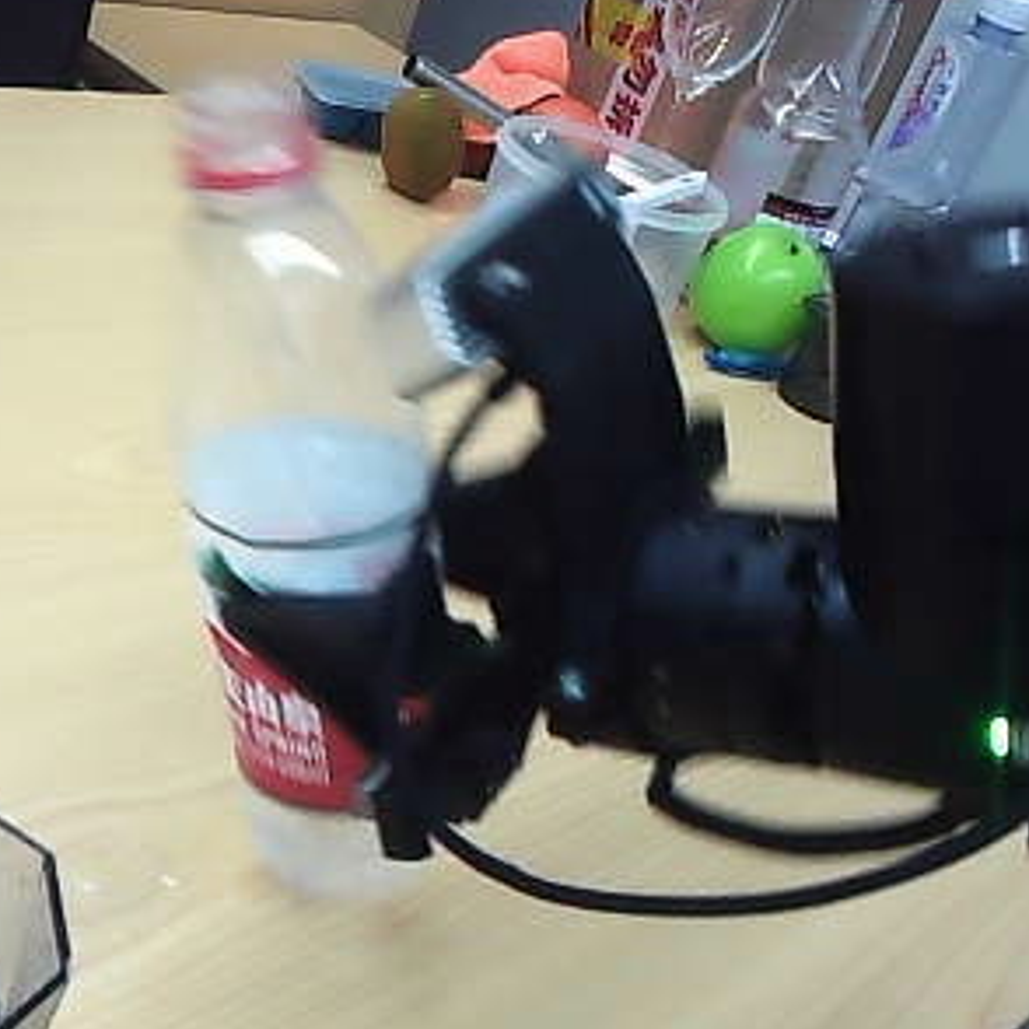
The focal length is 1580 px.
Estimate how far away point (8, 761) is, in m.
0.518
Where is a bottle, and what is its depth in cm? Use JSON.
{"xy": [299, 446], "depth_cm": 37.4}
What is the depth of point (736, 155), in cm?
111.4
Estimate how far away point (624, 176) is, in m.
1.100
